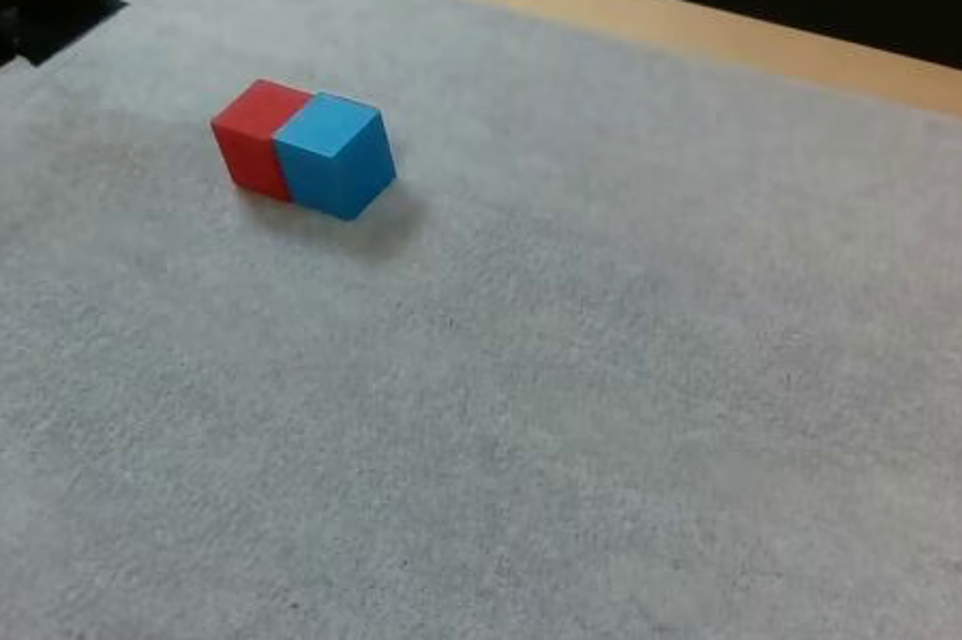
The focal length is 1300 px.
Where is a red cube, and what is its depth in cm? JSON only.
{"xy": [249, 123], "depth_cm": 63.4}
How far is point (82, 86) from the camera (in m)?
0.75
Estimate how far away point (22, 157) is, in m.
0.72
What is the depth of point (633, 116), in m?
0.65
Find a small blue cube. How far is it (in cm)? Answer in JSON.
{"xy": [335, 155], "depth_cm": 60.8}
